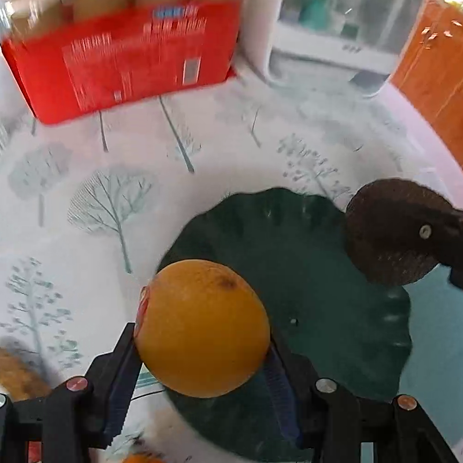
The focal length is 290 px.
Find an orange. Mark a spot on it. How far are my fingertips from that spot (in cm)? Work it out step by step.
Where the fingertips would meet: at (197, 332), depth ≈ 13.1 cm
Orange: at (203, 334), depth ≈ 8.7 cm
Ahead = object depth - fingertip depth = 8.7 - 13.1 = -4.4 cm
Right of the fingertips ≈ 0.2 cm
Down from the fingertips ≈ -1.1 cm
Distance = √(ahead² + right² + down²) = √((-4.4)² + 0.2² + (-1.1)²) = 4.5 cm
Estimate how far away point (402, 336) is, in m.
0.210
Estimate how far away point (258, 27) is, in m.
0.294
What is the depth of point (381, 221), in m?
0.108
